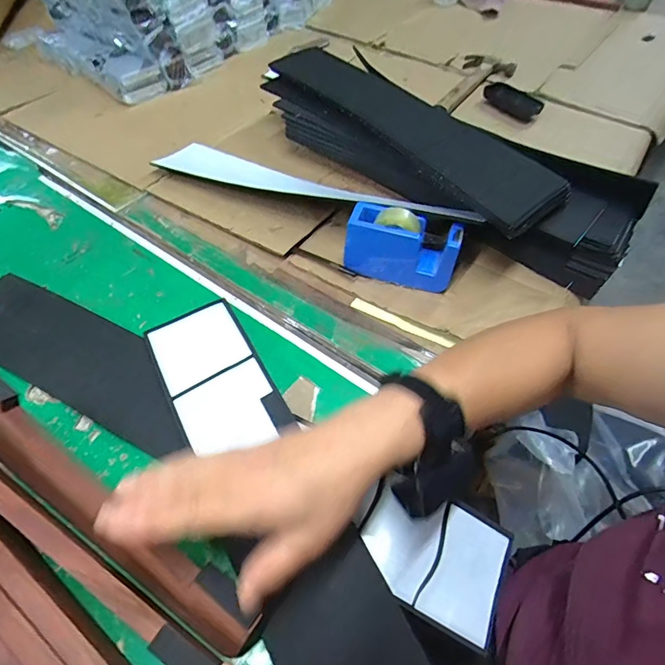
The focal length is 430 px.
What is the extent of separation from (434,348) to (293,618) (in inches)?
11.37

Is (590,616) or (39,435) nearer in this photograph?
(590,616)

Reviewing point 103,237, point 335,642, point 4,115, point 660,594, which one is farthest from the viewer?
point 4,115

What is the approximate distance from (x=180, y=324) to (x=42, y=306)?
16.1 centimetres

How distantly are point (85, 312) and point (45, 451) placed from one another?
195mm

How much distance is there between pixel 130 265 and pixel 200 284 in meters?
0.103

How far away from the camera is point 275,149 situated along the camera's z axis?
0.728 meters

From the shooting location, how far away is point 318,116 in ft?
2.098

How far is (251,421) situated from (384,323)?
192mm

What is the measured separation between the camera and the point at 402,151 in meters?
0.557

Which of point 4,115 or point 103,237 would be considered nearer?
point 103,237

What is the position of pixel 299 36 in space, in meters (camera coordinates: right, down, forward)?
(-0.075, -0.682, 0.991)

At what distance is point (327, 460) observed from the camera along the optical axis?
10.98 inches

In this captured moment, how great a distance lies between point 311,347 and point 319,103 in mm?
386

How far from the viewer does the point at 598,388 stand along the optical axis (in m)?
0.334

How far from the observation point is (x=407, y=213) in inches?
19.20

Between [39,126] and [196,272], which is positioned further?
[39,126]

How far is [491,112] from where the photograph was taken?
80.3 cm

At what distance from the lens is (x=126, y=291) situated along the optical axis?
20.96 inches

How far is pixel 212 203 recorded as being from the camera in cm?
62.8

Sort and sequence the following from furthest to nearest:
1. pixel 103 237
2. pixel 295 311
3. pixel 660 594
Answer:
1. pixel 103 237
2. pixel 295 311
3. pixel 660 594

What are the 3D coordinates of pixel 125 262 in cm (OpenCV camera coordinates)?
(-27.1, -9.1, 56.3)

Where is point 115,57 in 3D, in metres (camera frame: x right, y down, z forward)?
(-0.407, -0.516, 0.810)
